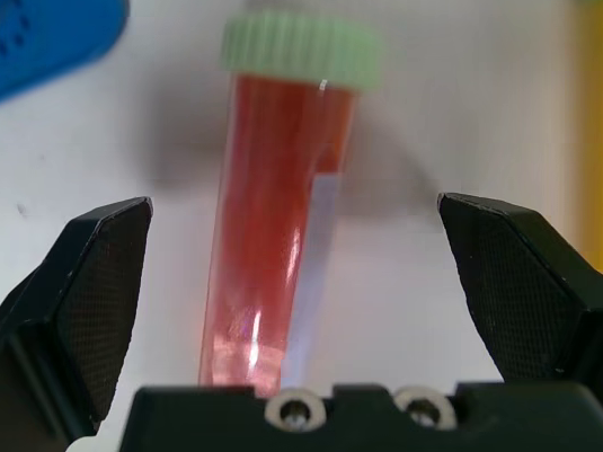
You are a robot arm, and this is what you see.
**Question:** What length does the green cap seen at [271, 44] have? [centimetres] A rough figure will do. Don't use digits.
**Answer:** three centimetres

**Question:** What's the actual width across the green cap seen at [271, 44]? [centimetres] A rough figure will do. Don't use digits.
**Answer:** one centimetre

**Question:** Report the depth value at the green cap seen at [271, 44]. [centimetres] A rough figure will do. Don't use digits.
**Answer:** eight centimetres

